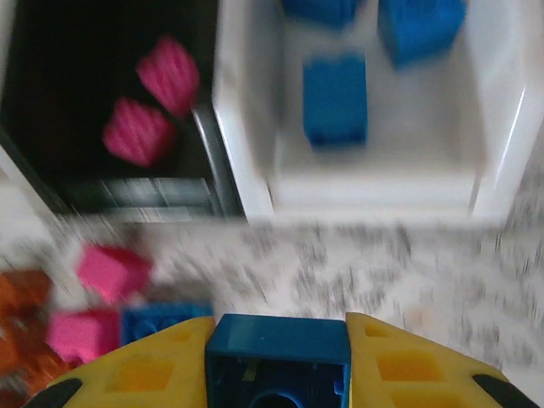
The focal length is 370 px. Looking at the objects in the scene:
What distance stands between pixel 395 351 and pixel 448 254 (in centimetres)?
13.9

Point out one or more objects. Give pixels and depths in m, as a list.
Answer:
- white tray (372, 196): 0.166 m
- blue lego (278, 343): 0.080 m

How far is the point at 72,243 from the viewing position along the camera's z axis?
0.829 feet

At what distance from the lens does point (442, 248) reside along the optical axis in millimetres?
194

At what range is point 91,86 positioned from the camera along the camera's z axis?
0.23m

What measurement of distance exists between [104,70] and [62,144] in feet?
0.21

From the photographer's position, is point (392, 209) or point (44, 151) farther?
point (44, 151)

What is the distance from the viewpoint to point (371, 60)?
215 millimetres

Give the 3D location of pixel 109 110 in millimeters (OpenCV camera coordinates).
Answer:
(-111, -64, 249)

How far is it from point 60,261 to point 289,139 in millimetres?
179

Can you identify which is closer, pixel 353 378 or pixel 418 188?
pixel 353 378

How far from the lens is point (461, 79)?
0.604 ft

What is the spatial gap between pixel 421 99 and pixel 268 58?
0.09 metres

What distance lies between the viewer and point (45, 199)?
211 millimetres

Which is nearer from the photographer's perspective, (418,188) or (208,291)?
(418,188)

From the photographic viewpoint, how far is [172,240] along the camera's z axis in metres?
0.23

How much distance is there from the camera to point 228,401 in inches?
3.20

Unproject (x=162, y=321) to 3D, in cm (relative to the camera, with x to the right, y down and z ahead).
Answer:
(-6.2, 6.6, 20.7)
